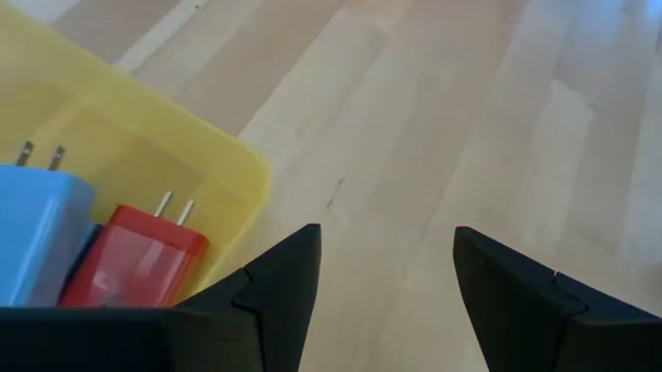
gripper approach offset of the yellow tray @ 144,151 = 0.110 m
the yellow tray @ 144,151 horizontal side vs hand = Left
